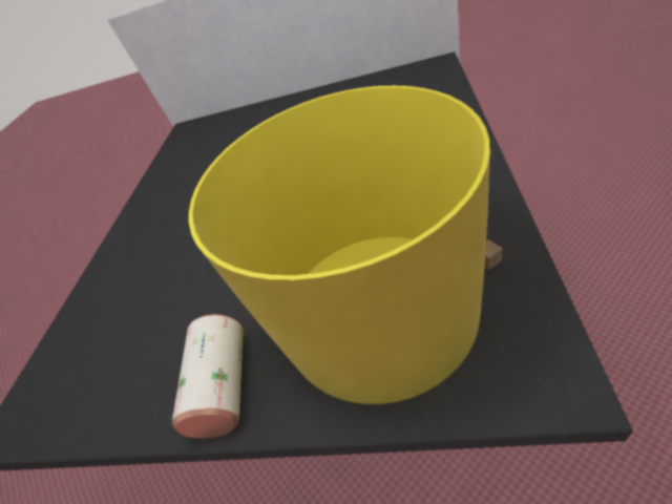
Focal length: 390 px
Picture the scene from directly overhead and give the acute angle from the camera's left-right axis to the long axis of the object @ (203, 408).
about 82 deg
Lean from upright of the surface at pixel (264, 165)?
about 1 deg
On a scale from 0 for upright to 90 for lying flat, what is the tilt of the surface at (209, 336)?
about 71 deg
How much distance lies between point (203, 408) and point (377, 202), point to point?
about 0.318 meters
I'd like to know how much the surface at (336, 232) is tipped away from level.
about 87 deg
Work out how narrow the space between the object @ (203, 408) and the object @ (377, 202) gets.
about 0.045 meters
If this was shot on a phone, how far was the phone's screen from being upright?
about 44 deg
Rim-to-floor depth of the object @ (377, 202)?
about 0.217 meters
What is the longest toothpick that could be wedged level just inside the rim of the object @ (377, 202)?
about 0.249 meters
